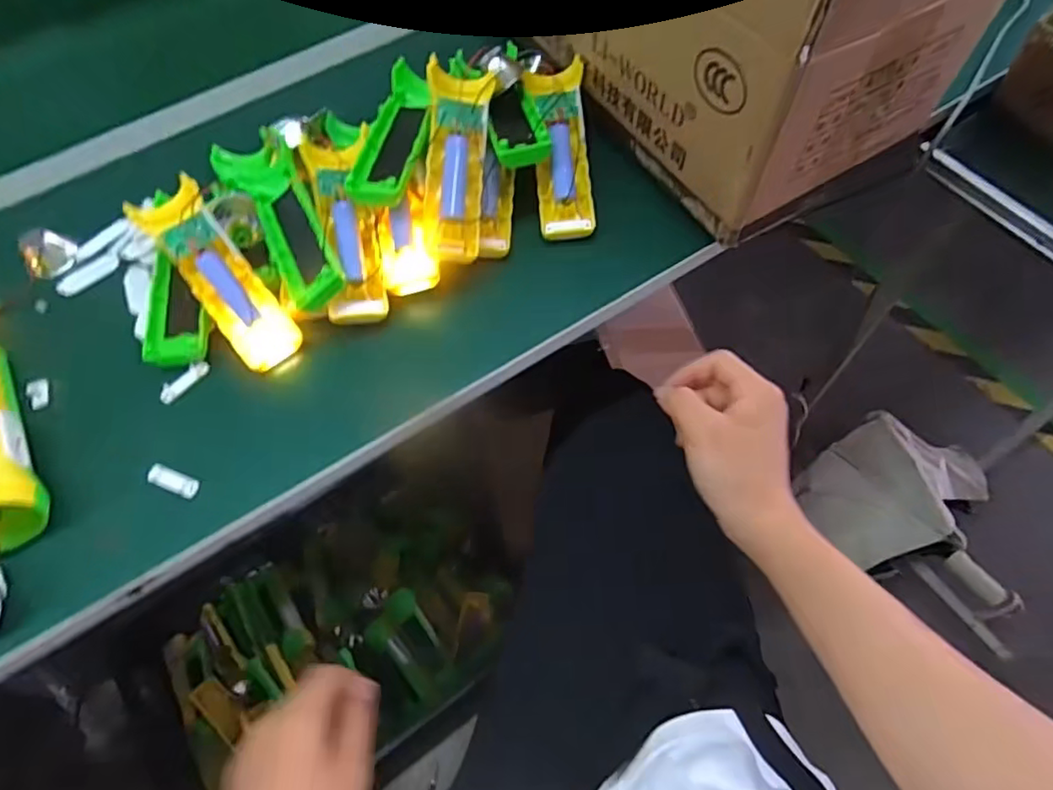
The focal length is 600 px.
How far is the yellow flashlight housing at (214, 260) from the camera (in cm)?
44.5
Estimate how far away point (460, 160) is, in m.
0.439
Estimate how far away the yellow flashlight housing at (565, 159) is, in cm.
48.7
